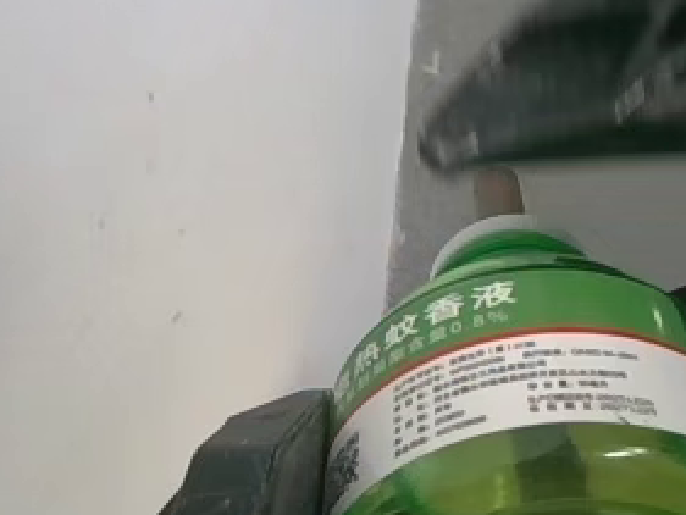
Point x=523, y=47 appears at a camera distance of 9.0 centimeters.
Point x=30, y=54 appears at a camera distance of 26.3 centimeters.
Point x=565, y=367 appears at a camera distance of 7.5 centimeters.
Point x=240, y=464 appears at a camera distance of 7.7 centimeters.
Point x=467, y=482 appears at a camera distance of 7.1 centimeters.
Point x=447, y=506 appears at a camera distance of 7.2 centimeters.
